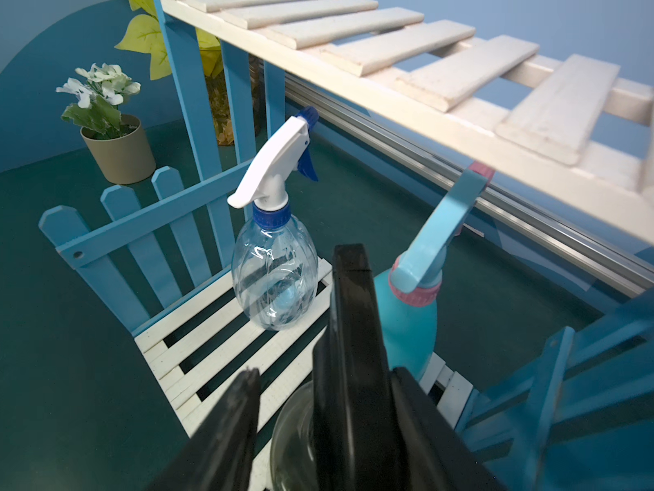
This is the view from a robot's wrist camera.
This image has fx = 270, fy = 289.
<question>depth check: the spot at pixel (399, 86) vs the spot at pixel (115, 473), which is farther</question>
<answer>the spot at pixel (115, 473)</answer>
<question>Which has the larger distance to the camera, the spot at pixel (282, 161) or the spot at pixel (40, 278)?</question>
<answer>the spot at pixel (40, 278)</answer>
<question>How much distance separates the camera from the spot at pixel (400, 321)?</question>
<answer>19.9 centimeters</answer>
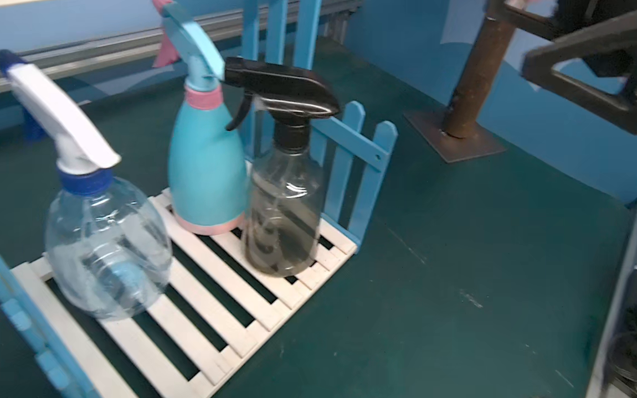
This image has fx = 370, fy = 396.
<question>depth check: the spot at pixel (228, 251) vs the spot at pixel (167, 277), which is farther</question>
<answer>the spot at pixel (228, 251)</answer>
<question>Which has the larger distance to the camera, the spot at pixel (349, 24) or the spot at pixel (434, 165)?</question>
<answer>the spot at pixel (349, 24)</answer>
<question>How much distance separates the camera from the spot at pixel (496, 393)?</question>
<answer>35.3 centimeters</answer>
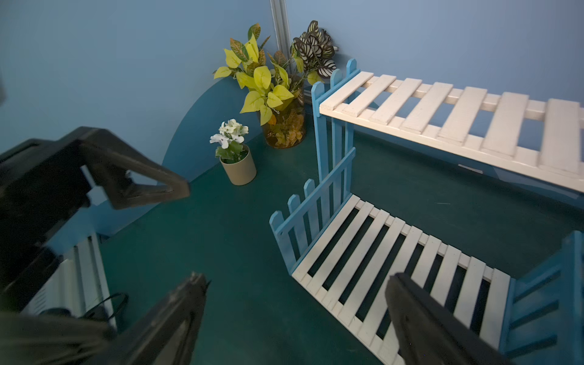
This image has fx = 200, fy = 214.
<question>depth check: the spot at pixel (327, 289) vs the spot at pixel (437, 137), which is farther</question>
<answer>the spot at pixel (327, 289)</answer>
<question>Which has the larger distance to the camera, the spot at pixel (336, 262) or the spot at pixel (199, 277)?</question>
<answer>the spot at pixel (336, 262)</answer>
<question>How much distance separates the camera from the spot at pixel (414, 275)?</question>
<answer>34.7 centimeters</answer>
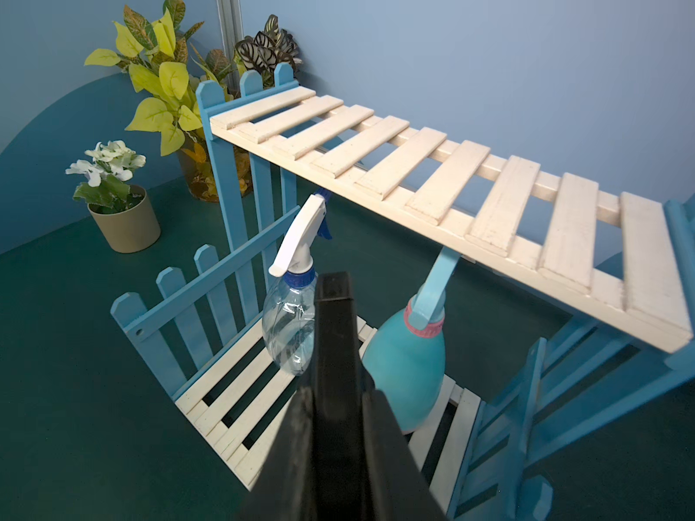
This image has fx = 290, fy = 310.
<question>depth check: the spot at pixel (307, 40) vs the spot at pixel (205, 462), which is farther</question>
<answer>the spot at pixel (307, 40)</answer>
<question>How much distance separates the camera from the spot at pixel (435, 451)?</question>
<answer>32.7 centimeters</answer>
